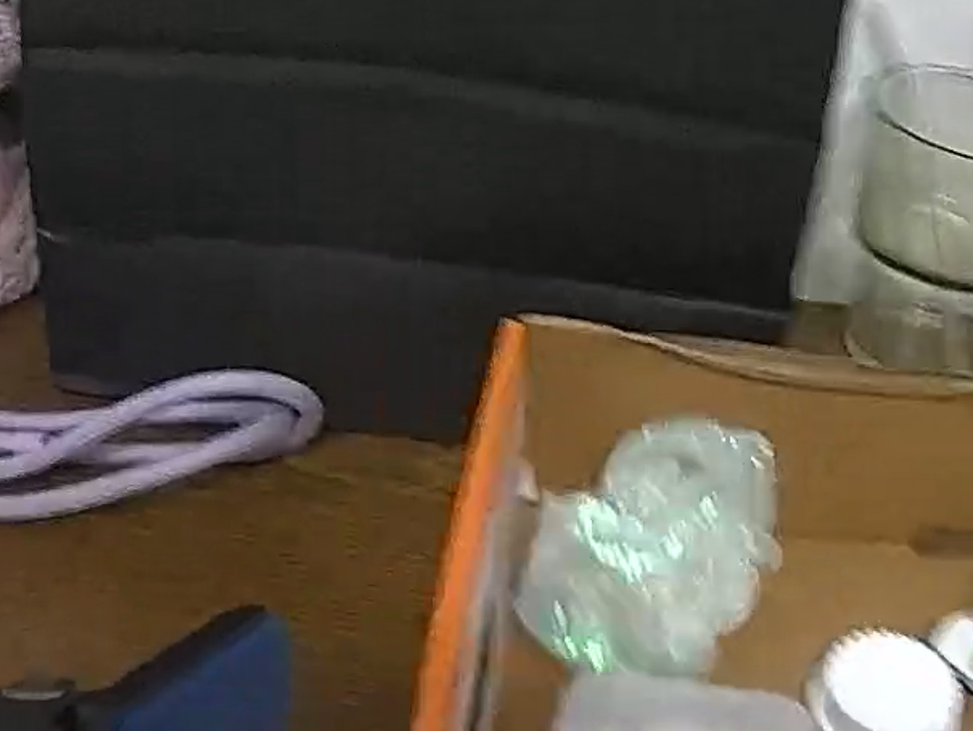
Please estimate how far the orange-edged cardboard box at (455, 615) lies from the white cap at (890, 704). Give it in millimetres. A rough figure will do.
128 millimeters.
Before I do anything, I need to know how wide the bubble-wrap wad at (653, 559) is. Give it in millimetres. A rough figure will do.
62 millimeters.
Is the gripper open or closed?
Can't tell from this view
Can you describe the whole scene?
An open cardboard box with an orange edge sits on a brown wooden surface, holding a crumpled wad of clear plastic and some white round-topped items. A looped pale cable lies to the left, and a large dark panel-like object stands behind. A clear glass container is at the right, and a blue and black object pokes in at the bottom left.
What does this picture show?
It shows a wooden surface with an open orange-edged box containing crumpled clear plastic and white-topped items, next to a coiled pale cable and in front of a large dark object.
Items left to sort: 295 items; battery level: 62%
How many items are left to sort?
295 items
